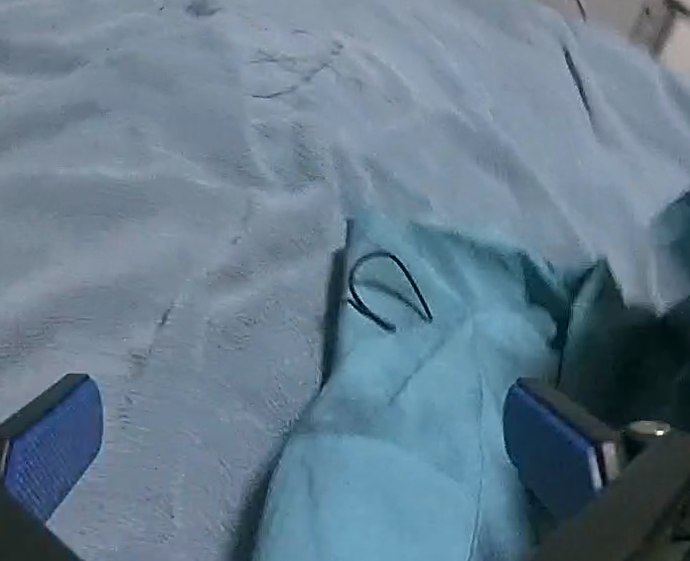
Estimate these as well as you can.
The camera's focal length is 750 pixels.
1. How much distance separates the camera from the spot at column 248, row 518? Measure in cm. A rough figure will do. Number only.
28
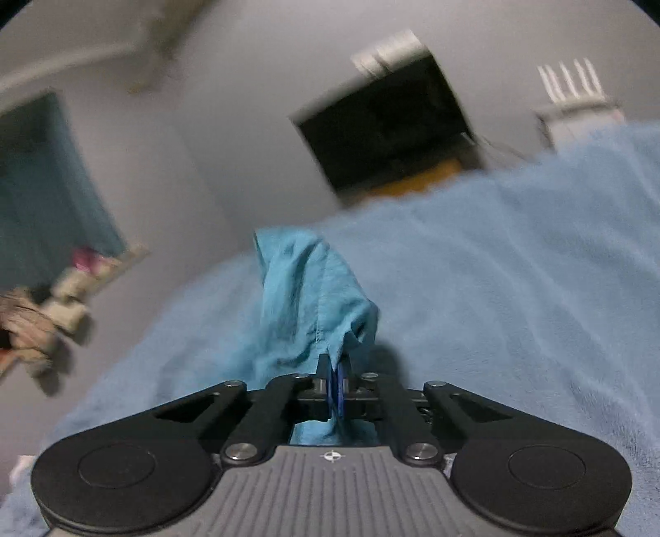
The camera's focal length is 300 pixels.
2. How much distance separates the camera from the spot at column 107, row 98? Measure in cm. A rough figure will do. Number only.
159
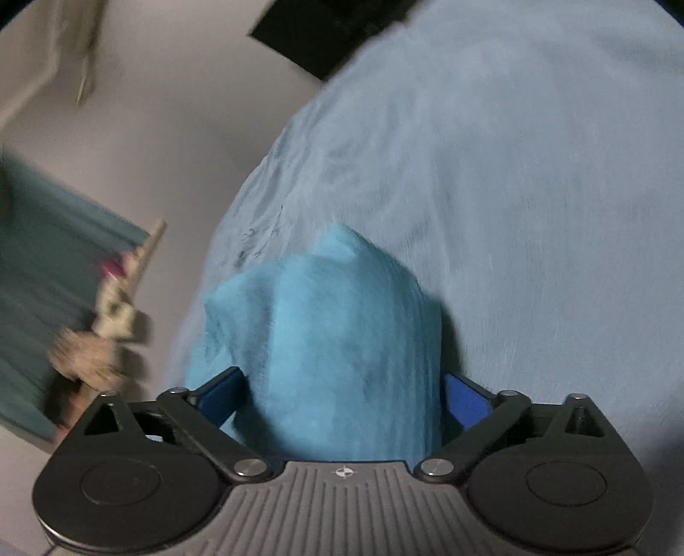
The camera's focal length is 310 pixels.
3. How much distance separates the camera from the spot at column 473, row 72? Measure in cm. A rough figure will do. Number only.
26
